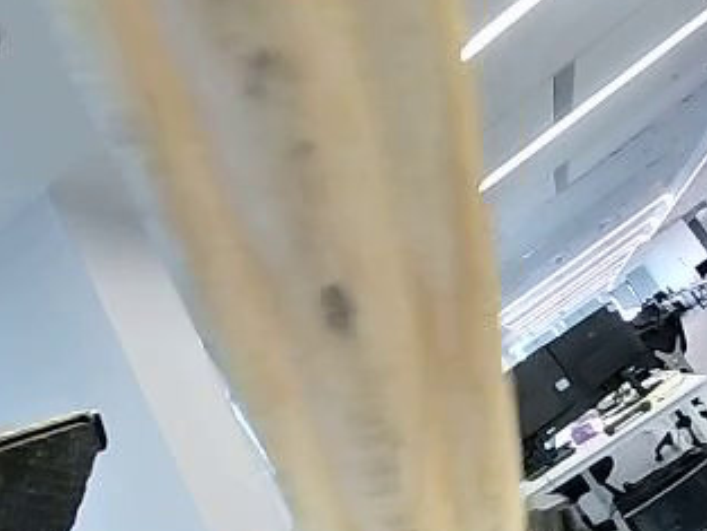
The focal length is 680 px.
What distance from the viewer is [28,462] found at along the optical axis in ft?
0.28

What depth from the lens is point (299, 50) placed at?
0.469 ft

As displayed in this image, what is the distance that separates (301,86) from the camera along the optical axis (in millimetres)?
143

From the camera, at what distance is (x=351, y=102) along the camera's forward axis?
0.470ft

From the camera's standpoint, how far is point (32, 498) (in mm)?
85
